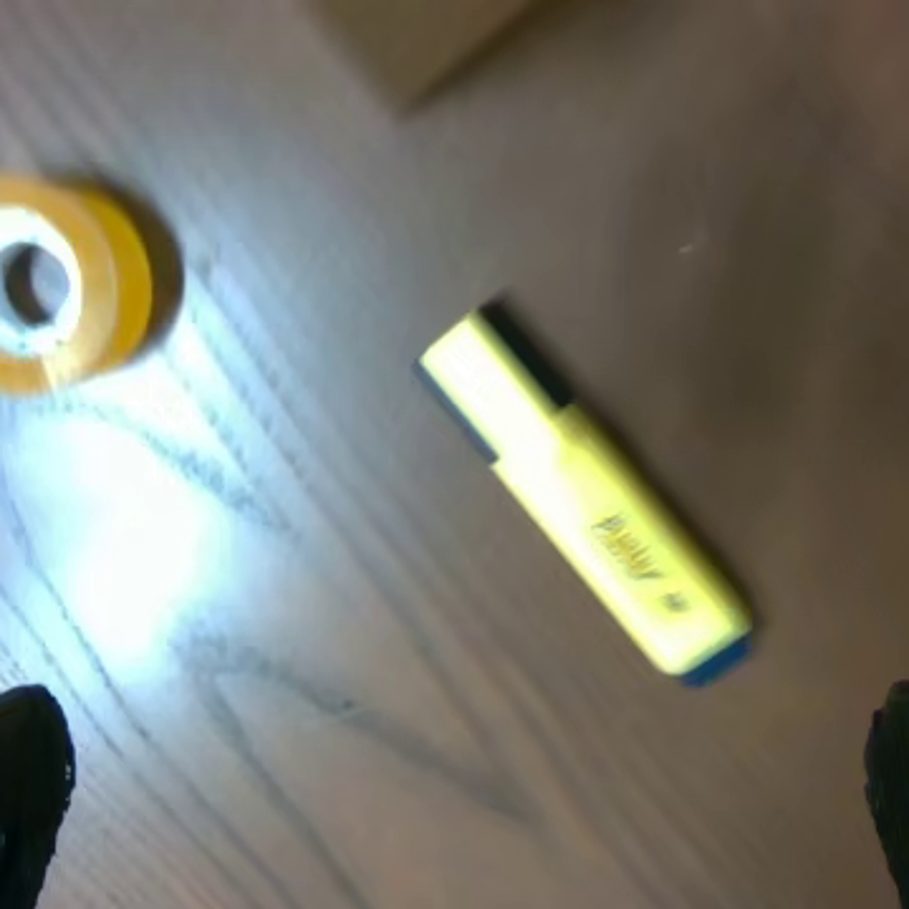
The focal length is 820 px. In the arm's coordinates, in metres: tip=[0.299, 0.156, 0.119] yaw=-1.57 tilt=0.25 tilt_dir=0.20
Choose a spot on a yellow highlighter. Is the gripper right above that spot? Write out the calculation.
Yellow highlighter: pixel (561, 468)
Where the gripper would land: (488, 491)
Gap right in the image: about 0.018 m
Gap up in the image: about 0.010 m
Image right, in the arm's axes = (cos(yaw), sin(yaw)) = (cos(-1.57), sin(-1.57)) = (0.001, -1.000)
Image up, in the arm's axes = (-sin(yaw), cos(yaw)) = (1.000, 0.001)
Move = gap right * image right + gap up * image up = 0.018 * (0.001, -1.000) + 0.010 * (1.000, 0.001) = (0.010, -0.018) m
Goal = tip + move = (0.299, 0.156) + (0.010, -0.018) = (0.309, 0.138) m
Length of the move = sqrt(0.010^2 + (-0.018)^2) = 0.021 m
Lined up (within 0.02 m)? 0.021 >= 0.02, so no
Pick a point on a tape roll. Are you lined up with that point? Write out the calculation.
Tape roll: pixel (29, 352)
Where the gripper would land: (488, 491)
Gap right in the image: about -0.118 m
Gap up in the image: about 0.038 m
Image right, in the arm's axes = (cos(yaw), sin(yaw)) = (cos(-1.57), sin(-1.57)) = (0.001, -1.000)
Image up, in the arm's axes = (-sin(yaw), cos(yaw)) = (1.000, 0.001)
Move = gap right * image right + gap up * image up = -0.118 * (0.001, -1.000) + 0.038 * (1.000, 0.001) = (0.038, 0.118) m
Goal = tip + move = (0.299, 0.156) + (0.038, 0.118) = (0.337, 0.274) m
Length of the move = sqrt(0.038^2 + 0.118^2) = 0.124 m
Lined up (within 0.02 m)? 0.124 >= 0.02, so no
